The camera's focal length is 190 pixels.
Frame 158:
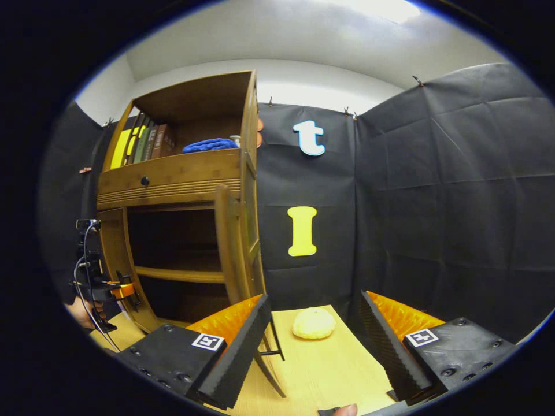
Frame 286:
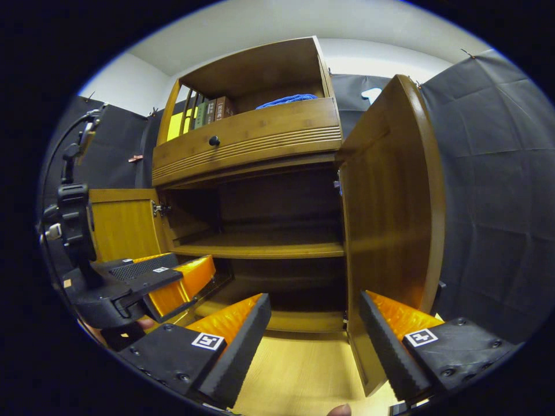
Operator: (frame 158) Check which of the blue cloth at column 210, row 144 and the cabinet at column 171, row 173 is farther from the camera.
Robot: the blue cloth
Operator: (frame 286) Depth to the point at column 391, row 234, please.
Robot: roughly 0.133 m
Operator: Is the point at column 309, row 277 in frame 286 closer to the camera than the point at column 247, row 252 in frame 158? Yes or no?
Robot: no
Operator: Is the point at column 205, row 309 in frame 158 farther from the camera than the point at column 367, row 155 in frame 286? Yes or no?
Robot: yes
